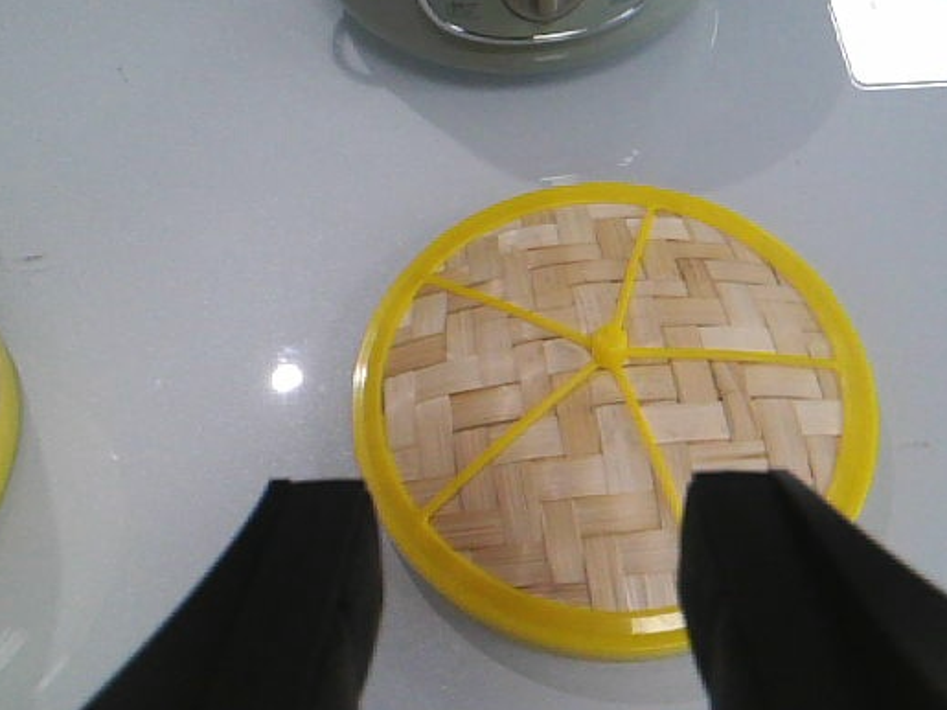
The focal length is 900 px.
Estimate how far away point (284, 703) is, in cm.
7.3
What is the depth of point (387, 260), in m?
0.456
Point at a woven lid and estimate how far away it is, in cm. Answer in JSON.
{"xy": [596, 344], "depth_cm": 37.4}
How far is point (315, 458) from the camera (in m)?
0.399
